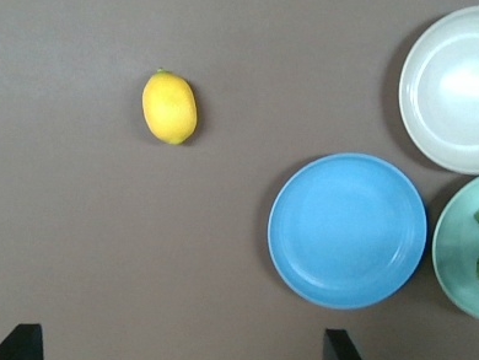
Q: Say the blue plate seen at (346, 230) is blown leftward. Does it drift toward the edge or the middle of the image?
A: The middle.
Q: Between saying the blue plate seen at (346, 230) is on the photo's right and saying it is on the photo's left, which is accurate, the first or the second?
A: The first.
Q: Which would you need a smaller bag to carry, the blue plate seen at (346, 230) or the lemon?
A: The lemon.
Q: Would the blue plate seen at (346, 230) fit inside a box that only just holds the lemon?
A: No.
